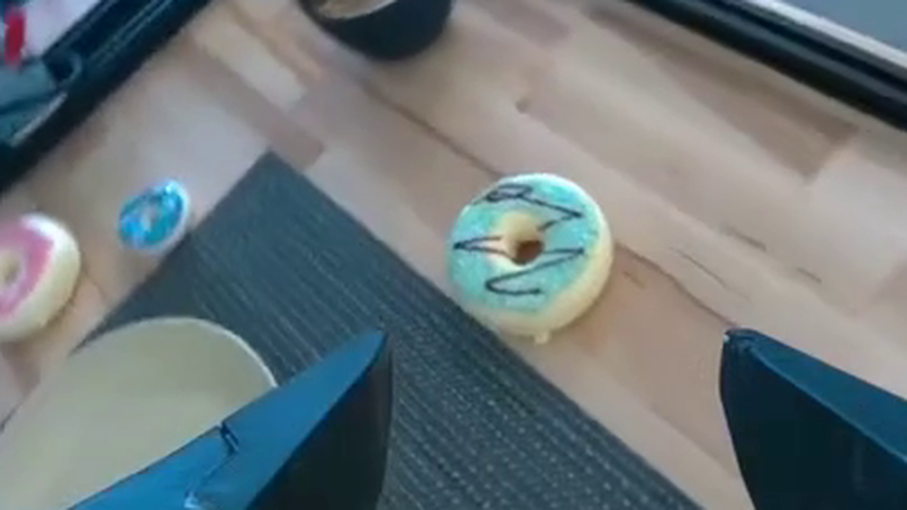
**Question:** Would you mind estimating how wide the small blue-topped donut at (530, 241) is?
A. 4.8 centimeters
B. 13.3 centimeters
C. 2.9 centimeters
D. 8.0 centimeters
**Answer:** D.

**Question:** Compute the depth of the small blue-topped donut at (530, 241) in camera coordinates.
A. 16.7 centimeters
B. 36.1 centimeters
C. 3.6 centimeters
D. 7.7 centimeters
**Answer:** B.

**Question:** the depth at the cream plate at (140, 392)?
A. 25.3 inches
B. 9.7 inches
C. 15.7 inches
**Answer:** C.

